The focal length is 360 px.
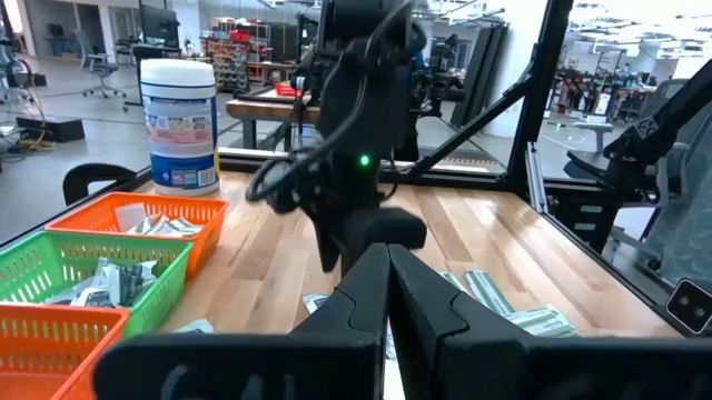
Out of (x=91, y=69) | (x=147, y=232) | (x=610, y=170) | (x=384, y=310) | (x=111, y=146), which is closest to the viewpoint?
(x=384, y=310)

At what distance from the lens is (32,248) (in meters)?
0.346

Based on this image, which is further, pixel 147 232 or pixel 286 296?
pixel 147 232

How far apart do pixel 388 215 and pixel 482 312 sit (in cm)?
21.6

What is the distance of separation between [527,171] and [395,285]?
0.700 meters

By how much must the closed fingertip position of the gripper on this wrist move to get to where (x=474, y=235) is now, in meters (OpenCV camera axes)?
(0.172, 0.030, 0.459)

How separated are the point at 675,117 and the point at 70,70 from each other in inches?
244.23

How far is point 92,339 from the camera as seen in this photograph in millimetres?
260

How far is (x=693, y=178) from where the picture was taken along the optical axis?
1.583 metres

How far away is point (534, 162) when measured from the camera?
0.691m

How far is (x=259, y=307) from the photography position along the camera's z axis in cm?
36.7

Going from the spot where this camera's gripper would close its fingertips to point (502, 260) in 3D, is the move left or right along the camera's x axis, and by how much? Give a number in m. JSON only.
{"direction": "right", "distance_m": 0.189}

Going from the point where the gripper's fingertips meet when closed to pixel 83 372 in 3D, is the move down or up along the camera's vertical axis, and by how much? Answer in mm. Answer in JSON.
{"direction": "down", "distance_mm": 85}

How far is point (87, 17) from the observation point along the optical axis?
449.5cm

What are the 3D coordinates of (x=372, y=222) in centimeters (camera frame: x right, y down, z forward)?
(1.0, 1.4, 27.0)

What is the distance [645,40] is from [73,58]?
674.1cm

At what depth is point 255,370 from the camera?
0.112 feet

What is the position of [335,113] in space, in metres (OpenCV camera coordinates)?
(-0.017, -0.063, 0.251)

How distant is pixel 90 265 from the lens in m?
0.372

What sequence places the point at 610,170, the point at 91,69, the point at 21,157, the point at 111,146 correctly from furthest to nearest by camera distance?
the point at 91,69 → the point at 111,146 → the point at 21,157 → the point at 610,170

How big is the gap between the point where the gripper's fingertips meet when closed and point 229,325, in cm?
28.2

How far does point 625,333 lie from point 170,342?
1.573 ft

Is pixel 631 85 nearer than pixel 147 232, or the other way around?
pixel 147 232

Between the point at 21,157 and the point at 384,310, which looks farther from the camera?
the point at 21,157

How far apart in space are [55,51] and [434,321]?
6.327 meters

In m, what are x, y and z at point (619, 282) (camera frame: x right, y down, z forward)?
(0.346, 0.105, 0.474)

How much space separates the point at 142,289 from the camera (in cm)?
34.5
